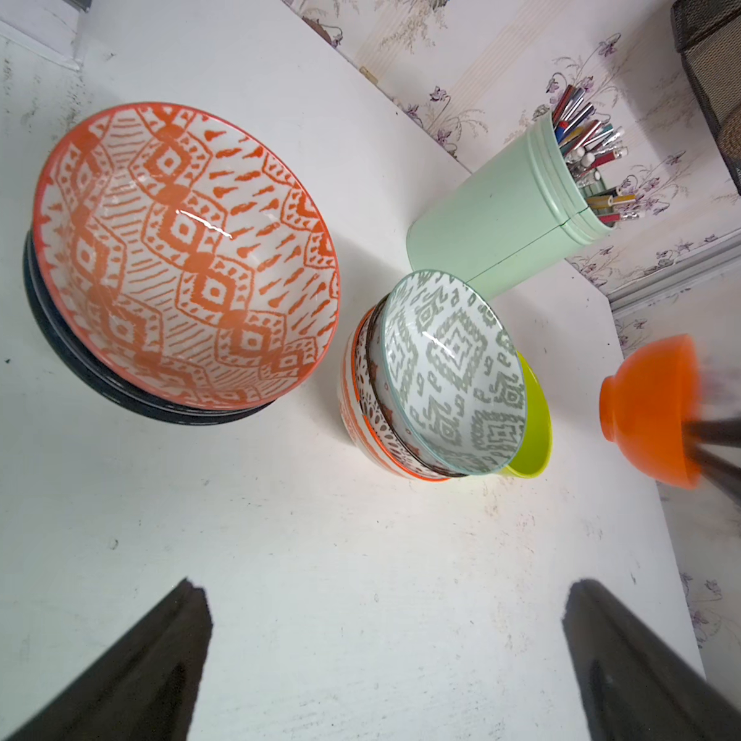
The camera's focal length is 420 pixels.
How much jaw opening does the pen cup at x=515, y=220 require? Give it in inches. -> about 3.8 in
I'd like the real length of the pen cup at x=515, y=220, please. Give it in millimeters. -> about 153 mm
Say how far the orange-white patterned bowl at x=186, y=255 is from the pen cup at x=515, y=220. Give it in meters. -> about 0.242 m
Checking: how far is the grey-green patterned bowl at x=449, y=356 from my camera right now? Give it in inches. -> about 11.8 in
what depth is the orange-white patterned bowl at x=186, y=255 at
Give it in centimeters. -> about 20.3 cm
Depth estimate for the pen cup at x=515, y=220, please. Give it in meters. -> about 0.329 m
